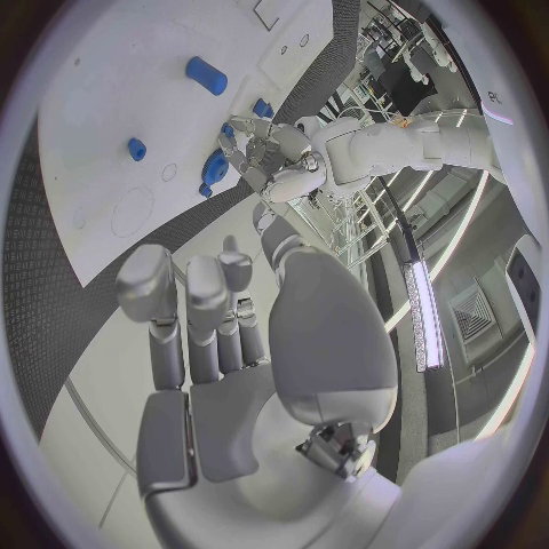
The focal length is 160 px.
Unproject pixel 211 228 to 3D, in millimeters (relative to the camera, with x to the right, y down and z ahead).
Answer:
(-195, -123, 491)

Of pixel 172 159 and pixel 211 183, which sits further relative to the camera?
pixel 211 183

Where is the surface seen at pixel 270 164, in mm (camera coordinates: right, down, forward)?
(6, -339, 539)

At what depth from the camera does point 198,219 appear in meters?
0.356

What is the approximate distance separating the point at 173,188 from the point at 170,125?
0.291 feet

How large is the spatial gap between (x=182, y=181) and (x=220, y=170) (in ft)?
0.233

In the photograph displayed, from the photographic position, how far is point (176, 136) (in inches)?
5.22

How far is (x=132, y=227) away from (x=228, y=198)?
32.2cm

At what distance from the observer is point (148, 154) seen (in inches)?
4.53

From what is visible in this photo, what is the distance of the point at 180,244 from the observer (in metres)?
0.347

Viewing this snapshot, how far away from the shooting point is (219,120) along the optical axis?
17.1 centimetres

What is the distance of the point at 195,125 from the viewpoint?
0.470 feet

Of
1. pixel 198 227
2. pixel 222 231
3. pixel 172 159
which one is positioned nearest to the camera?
pixel 172 159

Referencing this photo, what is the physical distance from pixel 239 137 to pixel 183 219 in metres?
0.171

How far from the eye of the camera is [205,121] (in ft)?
0.501

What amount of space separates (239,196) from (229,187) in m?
0.153

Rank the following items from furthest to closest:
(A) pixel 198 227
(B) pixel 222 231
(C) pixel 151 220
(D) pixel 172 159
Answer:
(B) pixel 222 231 → (A) pixel 198 227 → (C) pixel 151 220 → (D) pixel 172 159

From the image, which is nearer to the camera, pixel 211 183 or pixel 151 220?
pixel 151 220

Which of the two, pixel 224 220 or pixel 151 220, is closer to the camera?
pixel 151 220

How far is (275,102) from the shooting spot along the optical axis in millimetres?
229

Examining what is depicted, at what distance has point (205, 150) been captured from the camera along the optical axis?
0.643 feet

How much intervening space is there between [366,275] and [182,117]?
2.948 m

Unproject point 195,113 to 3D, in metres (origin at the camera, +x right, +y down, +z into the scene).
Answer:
(-0.085, -0.148, 0.130)
